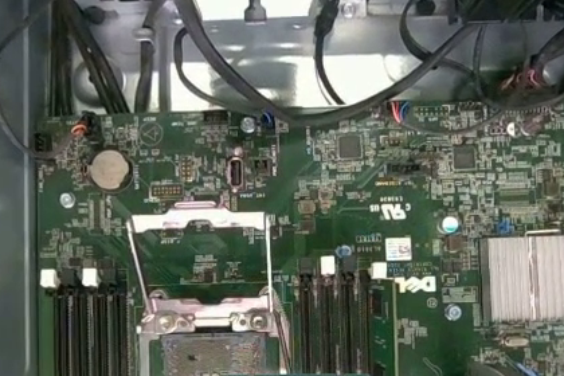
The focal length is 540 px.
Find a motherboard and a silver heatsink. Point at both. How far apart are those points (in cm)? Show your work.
Motherboard: at (445, 265), depth ≈ 26.7 cm
Silver heatsink: at (531, 271), depth ≈ 25.8 cm
Difference across the image ≈ 3.9 cm
Depth difference = 26.7 - 25.8 = 0.9 cm
Total distance = √(difference across the image² + depth difference²) = √(3.9² + 0.9²) = 4.0 cm
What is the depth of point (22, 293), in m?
0.261
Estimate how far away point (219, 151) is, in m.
0.274
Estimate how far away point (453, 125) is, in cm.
27.2
